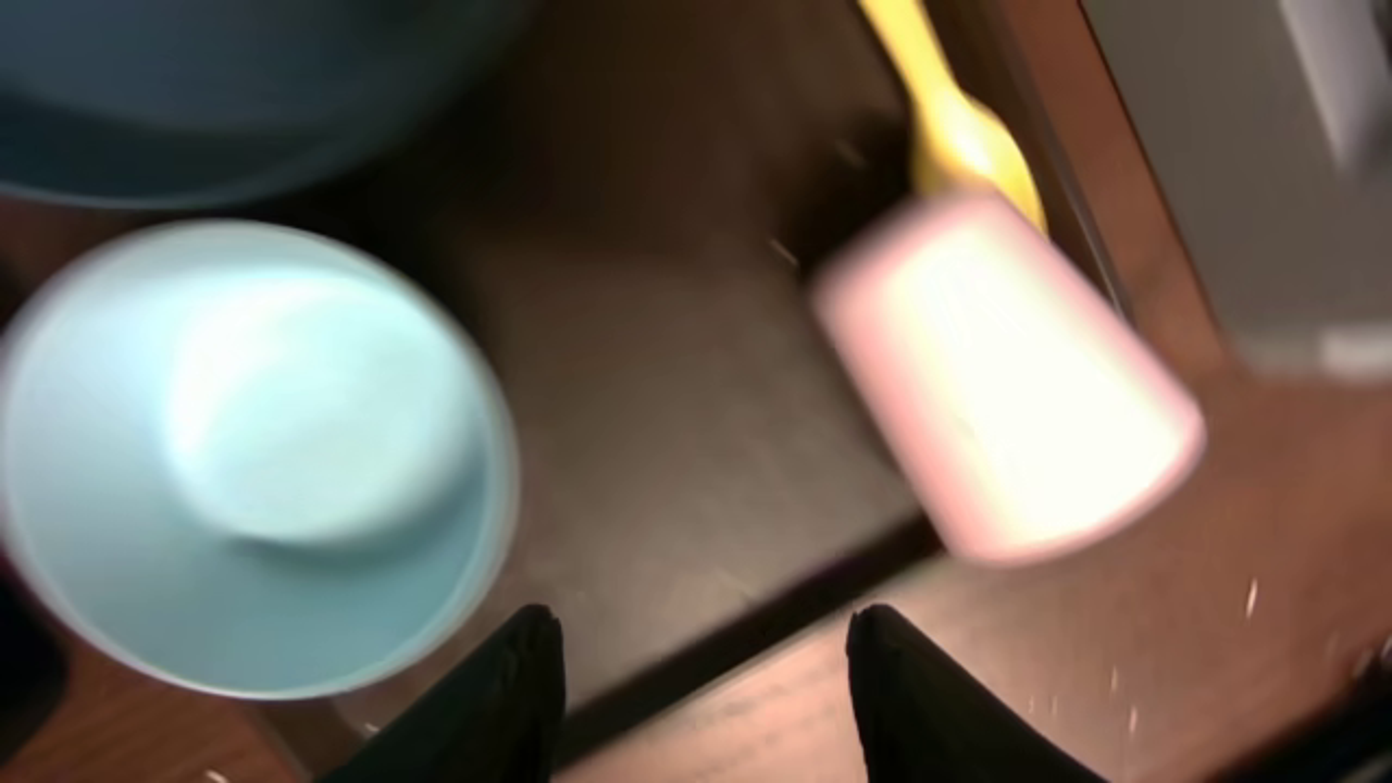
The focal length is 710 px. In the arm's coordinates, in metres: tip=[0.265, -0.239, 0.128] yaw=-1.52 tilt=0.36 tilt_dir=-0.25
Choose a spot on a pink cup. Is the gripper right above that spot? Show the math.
Pink cup: pixel (1012, 381)
Spot straight below the gripper: (653, 452)
Error right in the image ~ 0.085 m
Error up in the image ~ 0.028 m
Image right, in the arm's axes = (cos(yaw), sin(yaw)) = (cos(-1.52), sin(-1.52)) = (0.051, -0.999)
Image up, in the arm's axes = (-sin(yaw), cos(yaw)) = (0.999, 0.051)
Move = error right * image right + error up * image up = 0.085 * (0.051, -0.999) + 0.028 * (0.999, 0.051) = (0.032, -0.083) m
Target = tip + move = (0.265, -0.239) + (0.032, -0.083) = (0.297, -0.322) m
Distance to move = sqrt(0.032**2 + (-0.083)**2) = 0.089 m
Lined up (within 0.02 m)? 0.089 >= 0.02, so no
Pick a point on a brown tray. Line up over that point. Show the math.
Brown tray: pixel (718, 436)
Spot straight below the gripper: (653, 452)
Error right in the image ~ 0.020 m
Error up in the image ~ 0.005 m
Image right, in the arm's axes = (cos(yaw), sin(yaw)) = (cos(-1.52), sin(-1.52)) = (0.051, -0.999)
Image up, in the arm's axes = (-sin(yaw), cos(yaw)) = (0.999, 0.051)
Move = error right * image right + error up * image up = 0.020 * (0.051, -0.999) + 0.005 * (0.999, 0.051) = (0.006, -0.020) m
Target = tip + move = (0.265, -0.239) + (0.006, -0.020) = (0.271, -0.259) m
Distance to move = sqrt(0.006**2 + (-0.020)**2) = 0.021 m
Lined up before moving (within 0.02 m)? 0.021 >= 0.02, so no
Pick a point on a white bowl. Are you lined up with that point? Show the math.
White bowl: pixel (249, 455)
Spot straight below the gripper: (653, 452)
Error right in the image ~ -0.119 m
Error up in the image ~ 0.002 m
Image right, in the arm's axes = (cos(yaw), sin(yaw)) = (cos(-1.52), sin(-1.52)) = (0.051, -0.999)
Image up, in the arm's axes = (-sin(yaw), cos(yaw)) = (0.999, 0.051)
Move = error right * image right + error up * image up = -0.119 * (0.051, -0.999) + 0.002 * (0.999, 0.051) = (-0.004, 0.119) m
Target = tip + move = (0.265, -0.239) + (-0.004, 0.119) = (0.261, -0.120) m
Distance to move = sqrt((-0.004)**2 + 0.119**2) = 0.119 m
Lined up (within 0.02 m)? 0.119 >= 0.02, so no
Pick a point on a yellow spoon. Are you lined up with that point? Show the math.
Yellow spoon: pixel (945, 109)
Spot straight below the gripper: (653, 452)
Error right in the image ~ 0.085 m
Error up in the image ~ 0.105 m
Image right, in the arm's axes = (cos(yaw), sin(yaw)) = (cos(-1.52), sin(-1.52)) = (0.051, -0.999)
Image up, in the arm's axes = (-sin(yaw), cos(yaw)) = (0.999, 0.051)
Move = error right * image right + error up * image up = 0.085 * (0.051, -0.999) + 0.105 * (0.999, 0.051) = (0.109, -0.080) m
Target = tip + move = (0.265, -0.239) + (0.109, -0.080) = (0.374, -0.319) m
Distance to move = sqrt(0.109**2 + (-0.080)**2) = 0.135 m
Lined up (within 0.02 m)? 0.135 >= 0.02, so no
